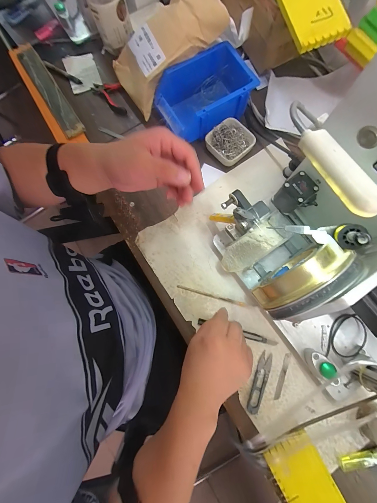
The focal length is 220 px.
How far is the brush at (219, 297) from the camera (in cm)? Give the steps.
Opposite edges: (177, 286), (253, 307)
Physical span parallel to the image plane ≈ 15.1 cm
Span in pixels = √((253 − 177)² + (307 − 286)²) = 79 px
Depth = focal length × physical span / span in pixels = 220 × 15.1 / 79 = 42.1 cm
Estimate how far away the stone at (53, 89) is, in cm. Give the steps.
Opposite edges: (24, 50), (76, 136)
Physical span parallel to the image plane ≈ 23.1 cm
Span in pixels = √((76 − 24)² + (136 − 50)²) = 100 px
Depth = focal length × physical span / span in pixels = 220 × 23.1 / 100 = 50.8 cm
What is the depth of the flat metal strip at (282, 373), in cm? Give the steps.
Opposite edges: (289, 353), (275, 400)
Physical span parallel to the image plane ≈ 8.7 cm
Span in pixels = √((289 − 275)² + (400 − 353)²) = 49 px
Depth = focal length × physical span / span in pixels = 220 × 8.7 / 49 = 39.1 cm
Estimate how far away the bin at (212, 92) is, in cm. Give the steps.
Opposite edges: (161, 117), (252, 70)
Physical span parallel to the image plane ≈ 21.3 cm
Span in pixels = √((252 − 161)² + (117 − 70)²) = 102 px
Depth = focal length × physical span / span in pixels = 220 × 21.3 / 102 = 45.9 cm
